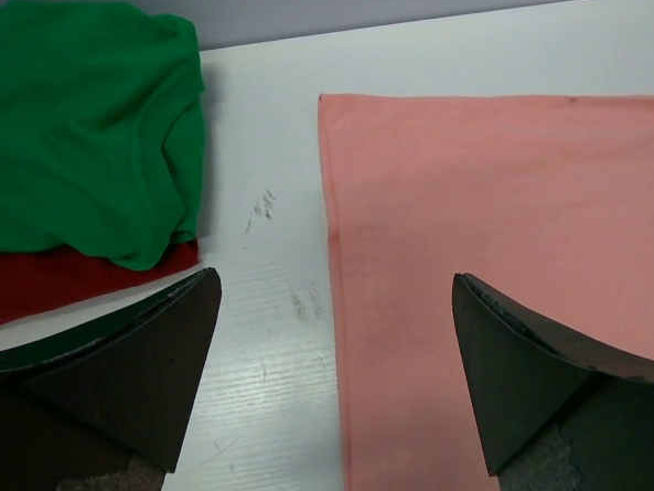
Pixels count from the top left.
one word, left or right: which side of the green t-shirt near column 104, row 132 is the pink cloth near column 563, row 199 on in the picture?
right
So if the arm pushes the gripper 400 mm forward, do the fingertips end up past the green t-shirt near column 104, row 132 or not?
yes
